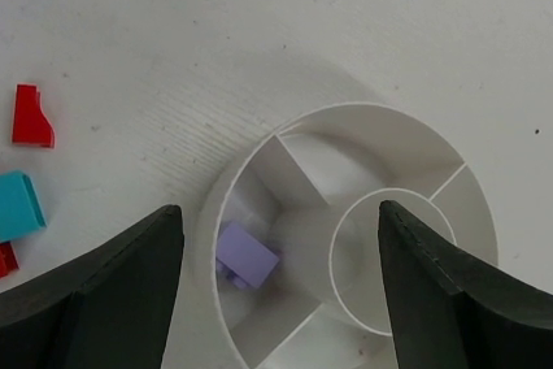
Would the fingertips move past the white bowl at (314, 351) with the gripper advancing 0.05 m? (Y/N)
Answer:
Y.
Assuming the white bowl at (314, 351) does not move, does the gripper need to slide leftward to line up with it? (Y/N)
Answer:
N.
